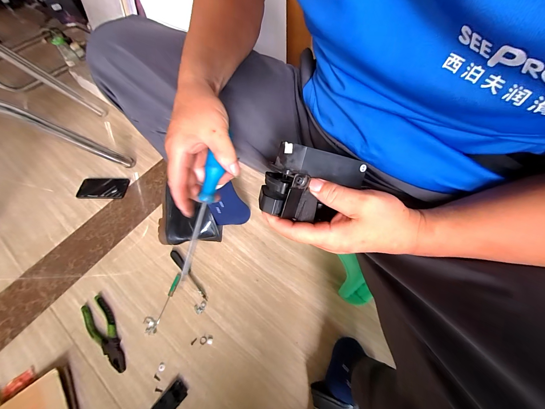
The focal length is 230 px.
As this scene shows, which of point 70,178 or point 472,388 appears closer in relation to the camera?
point 472,388

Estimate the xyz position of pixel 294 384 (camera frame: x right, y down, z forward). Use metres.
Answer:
(0.047, 0.393, 0.502)

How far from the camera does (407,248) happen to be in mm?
219

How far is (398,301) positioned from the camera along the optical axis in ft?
0.770

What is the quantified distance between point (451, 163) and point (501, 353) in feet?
0.533

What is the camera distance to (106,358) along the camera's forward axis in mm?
532

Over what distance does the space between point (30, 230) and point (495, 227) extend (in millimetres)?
1093

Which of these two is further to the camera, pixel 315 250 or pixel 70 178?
pixel 70 178

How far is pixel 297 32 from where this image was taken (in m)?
0.686

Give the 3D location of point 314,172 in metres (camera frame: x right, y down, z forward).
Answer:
(0.045, -0.034, 0.241)

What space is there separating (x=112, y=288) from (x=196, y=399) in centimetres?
35.2

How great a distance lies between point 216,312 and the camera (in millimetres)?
576

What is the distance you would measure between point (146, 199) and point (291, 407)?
2.295ft

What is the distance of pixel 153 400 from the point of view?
1.621 feet

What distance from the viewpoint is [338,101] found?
0.268 metres

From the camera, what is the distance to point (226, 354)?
53.2 centimetres

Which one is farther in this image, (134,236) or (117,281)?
(134,236)

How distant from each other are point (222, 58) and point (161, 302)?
22.87 inches

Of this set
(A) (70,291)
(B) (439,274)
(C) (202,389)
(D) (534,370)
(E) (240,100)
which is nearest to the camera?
(D) (534,370)

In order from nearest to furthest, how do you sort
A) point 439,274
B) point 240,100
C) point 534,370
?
point 534,370 → point 439,274 → point 240,100

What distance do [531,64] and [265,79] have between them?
0.307 meters

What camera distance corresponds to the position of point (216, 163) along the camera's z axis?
11.25 inches

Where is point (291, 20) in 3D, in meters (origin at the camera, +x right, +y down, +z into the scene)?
(0.056, -0.532, 0.663)
